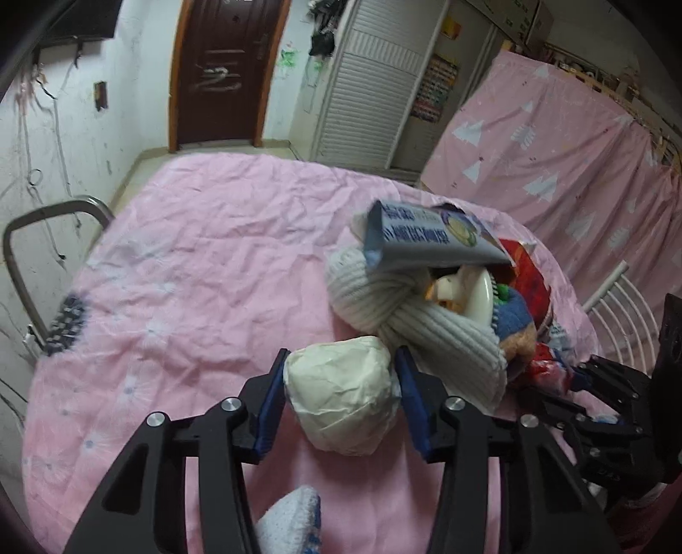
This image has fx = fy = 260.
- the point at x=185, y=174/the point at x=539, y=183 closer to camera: the point at x=185, y=174
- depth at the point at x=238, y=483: 4.7 cm
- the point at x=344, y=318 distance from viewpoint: 13.2 cm
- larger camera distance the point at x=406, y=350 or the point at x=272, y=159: the point at x=272, y=159
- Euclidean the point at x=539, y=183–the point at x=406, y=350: 155.5 cm
